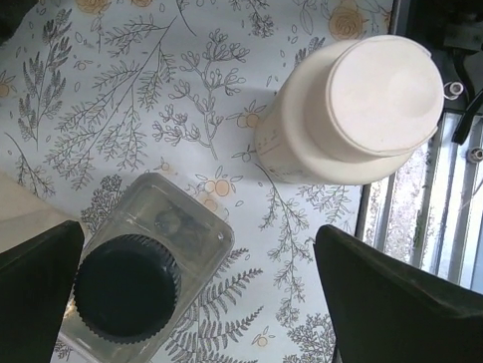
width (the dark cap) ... 34 mm
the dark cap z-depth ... 125 mm
